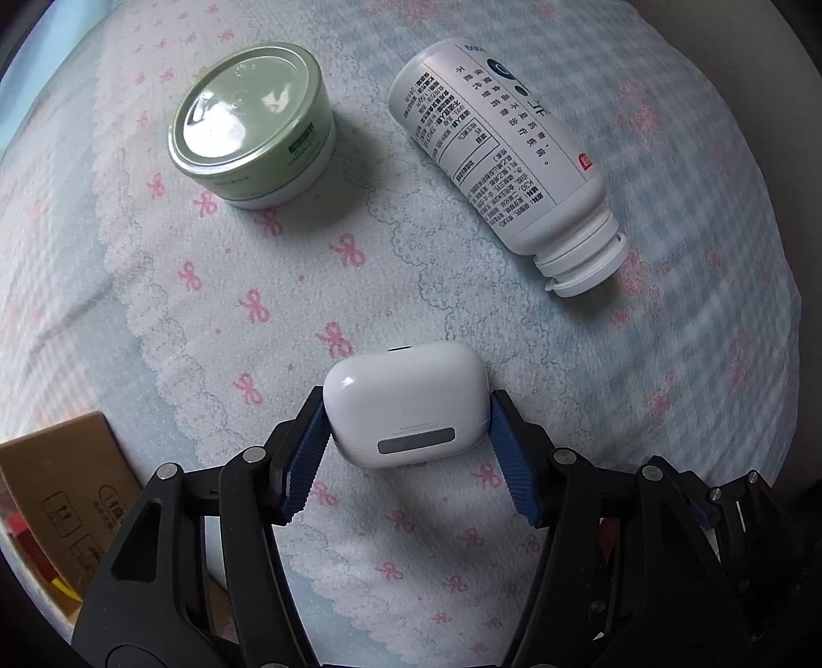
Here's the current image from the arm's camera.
From where the picture was taken, the earbud case is about 9.8 cm away.
The span of the earbud case from edge to edge is 5.6 cm.
Of the bedspread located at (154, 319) and the round tin, nearest the camera position is the round tin.
The camera sees the bottle at a depth of 9.0 cm.
